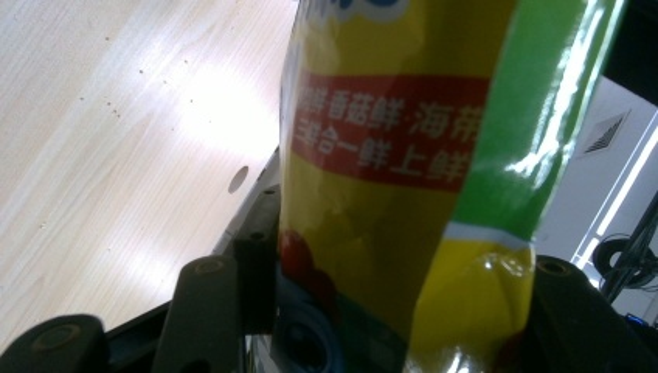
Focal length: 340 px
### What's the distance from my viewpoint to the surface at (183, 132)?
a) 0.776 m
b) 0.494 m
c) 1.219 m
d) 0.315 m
d)

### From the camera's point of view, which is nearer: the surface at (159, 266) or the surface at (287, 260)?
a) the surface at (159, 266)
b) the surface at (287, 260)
b)

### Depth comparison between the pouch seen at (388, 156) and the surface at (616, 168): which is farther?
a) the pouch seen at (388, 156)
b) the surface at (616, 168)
b)

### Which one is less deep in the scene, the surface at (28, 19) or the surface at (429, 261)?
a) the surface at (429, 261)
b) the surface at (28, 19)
a)

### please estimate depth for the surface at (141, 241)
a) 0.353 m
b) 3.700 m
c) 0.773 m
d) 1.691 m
a)

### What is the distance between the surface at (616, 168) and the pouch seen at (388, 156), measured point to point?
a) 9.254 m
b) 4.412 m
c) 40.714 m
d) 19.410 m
b)

